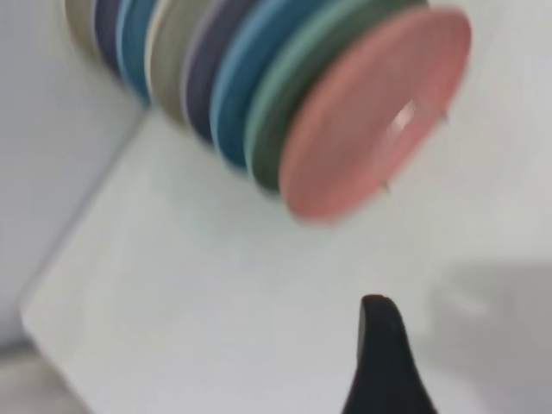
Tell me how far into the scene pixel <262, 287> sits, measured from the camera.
21.8 inches
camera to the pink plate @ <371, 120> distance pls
17.6 inches
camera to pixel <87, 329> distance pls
25.4 inches
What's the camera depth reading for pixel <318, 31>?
13.3 inches
